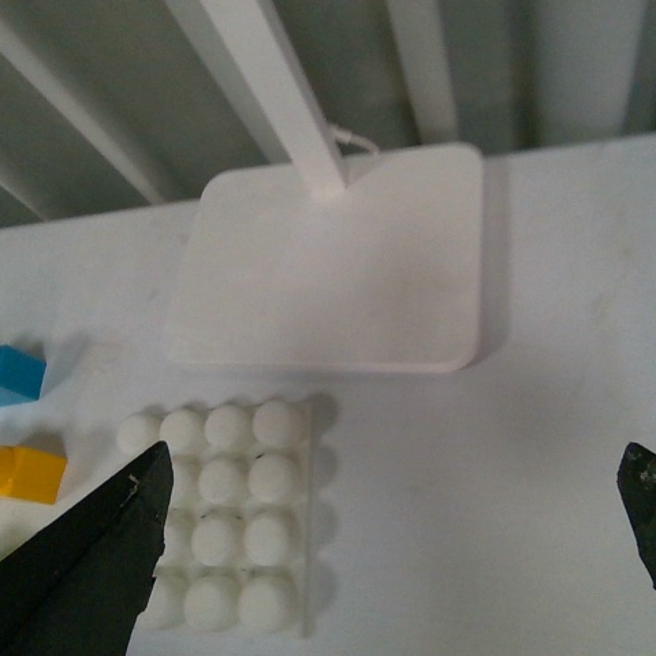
The remaining forward travel before the fingers are even with the yellow block is 18.8 cm.
To point right at the yellow block, the image-frame shift for the gripper is down.
To line the gripper up with the yellow block, it needs to move 22.3 cm left.
